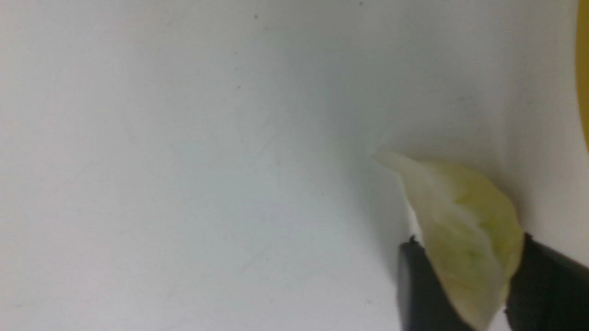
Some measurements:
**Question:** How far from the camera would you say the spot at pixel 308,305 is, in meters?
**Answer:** Looks like 0.129 meters.

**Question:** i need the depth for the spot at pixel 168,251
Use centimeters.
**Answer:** 12.7 centimeters from the camera.

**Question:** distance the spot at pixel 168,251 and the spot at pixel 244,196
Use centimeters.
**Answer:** Straight line: 2.9 centimeters.

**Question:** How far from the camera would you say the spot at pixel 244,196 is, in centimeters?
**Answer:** 12.5 centimeters, roughly.

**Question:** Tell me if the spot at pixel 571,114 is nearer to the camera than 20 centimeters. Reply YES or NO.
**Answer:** YES

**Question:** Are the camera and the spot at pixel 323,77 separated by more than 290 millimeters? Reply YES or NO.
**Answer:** NO

